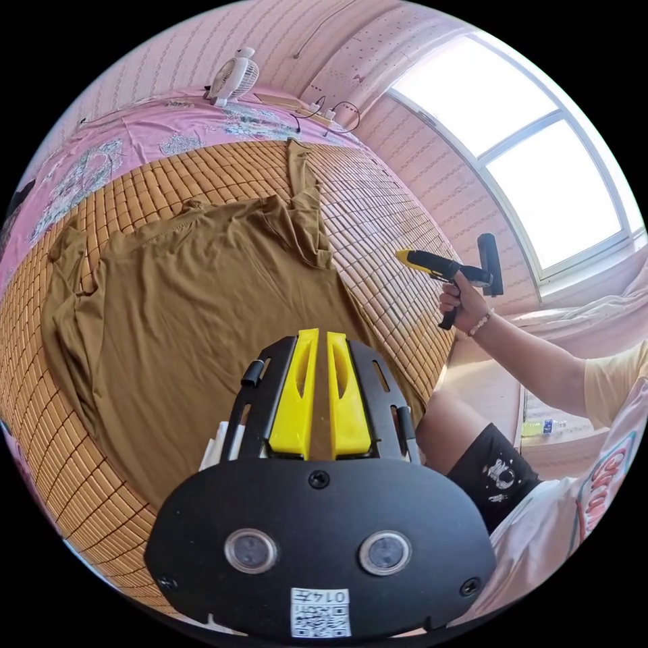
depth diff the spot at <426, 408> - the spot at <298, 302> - 11.6 centimetres
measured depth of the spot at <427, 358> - 47.5 centimetres
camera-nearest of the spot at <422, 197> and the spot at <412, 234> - the spot at <412, 234>
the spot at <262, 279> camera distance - 29.4 centimetres
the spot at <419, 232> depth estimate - 68.7 centimetres
